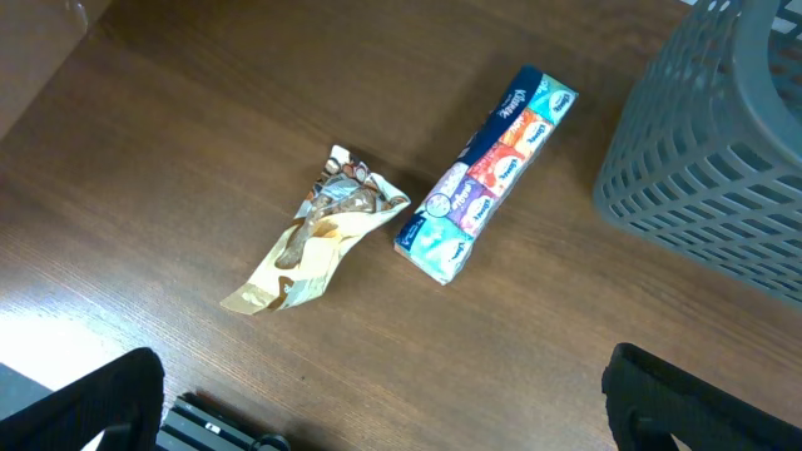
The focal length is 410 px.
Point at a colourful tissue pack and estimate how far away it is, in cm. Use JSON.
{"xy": [435, 238], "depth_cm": 41.9}
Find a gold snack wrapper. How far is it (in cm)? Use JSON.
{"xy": [352, 202], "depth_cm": 43.2}
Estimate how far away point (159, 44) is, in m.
0.52
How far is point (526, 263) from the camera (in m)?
0.48
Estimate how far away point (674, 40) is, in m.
0.41
